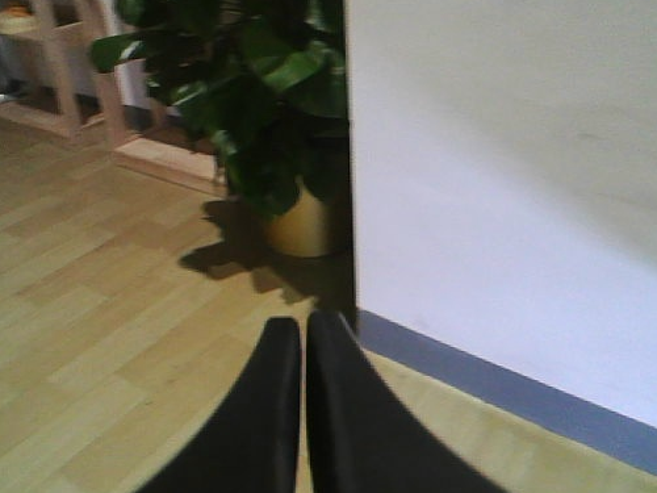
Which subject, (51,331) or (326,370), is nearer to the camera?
(326,370)

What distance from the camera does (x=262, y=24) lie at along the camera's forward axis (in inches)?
55.59

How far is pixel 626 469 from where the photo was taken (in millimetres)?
1296

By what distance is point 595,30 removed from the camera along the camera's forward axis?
95.6 centimetres

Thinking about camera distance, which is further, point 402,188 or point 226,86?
point 226,86

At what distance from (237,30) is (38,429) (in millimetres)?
991

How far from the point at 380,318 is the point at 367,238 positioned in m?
0.213

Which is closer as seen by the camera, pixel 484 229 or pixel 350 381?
pixel 350 381

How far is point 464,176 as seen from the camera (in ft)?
3.942

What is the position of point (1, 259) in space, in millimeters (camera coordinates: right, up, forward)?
(-1016, -41, 2013)

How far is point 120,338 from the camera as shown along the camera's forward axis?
5.445 ft

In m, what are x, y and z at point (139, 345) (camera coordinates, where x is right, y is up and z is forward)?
(-0.470, -0.245, 1.636)

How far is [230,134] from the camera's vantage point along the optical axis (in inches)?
60.70

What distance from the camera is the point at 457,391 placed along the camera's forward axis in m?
1.474

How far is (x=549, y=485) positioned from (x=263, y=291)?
2.803 feet

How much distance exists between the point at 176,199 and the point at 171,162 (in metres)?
0.244

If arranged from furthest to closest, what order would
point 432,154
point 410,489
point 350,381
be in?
point 432,154 > point 350,381 > point 410,489

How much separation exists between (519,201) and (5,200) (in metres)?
1.954

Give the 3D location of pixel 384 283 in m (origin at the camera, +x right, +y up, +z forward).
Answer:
(0.124, -0.081, 1.461)

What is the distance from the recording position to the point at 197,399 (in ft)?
4.818

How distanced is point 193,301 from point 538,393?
35.50 inches

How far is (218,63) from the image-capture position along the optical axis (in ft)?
5.118

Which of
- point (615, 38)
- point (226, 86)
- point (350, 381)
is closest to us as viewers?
point (350, 381)
